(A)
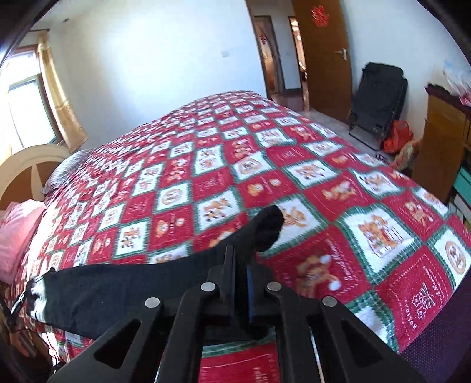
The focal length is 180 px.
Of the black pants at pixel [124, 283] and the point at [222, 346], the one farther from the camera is the black pants at pixel [124, 283].
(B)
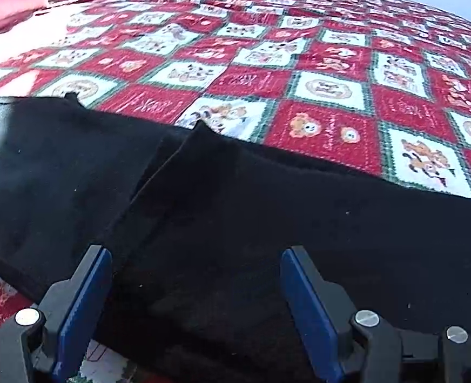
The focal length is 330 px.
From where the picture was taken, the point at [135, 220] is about 7.0 inches away.
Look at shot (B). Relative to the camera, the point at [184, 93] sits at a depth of 13.3 inches.
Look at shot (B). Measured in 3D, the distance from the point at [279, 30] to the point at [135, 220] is 19.8 inches.
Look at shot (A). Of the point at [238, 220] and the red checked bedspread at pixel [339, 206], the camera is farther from the point at [238, 220].
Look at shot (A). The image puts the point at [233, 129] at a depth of 24.5 inches.
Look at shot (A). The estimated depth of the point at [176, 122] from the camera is 36.8 inches.
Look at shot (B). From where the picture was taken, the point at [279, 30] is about 21.7 inches away.
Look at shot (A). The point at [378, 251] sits 5.6 inches from the camera.
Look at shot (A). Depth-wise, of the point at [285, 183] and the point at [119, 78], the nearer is the point at [285, 183].
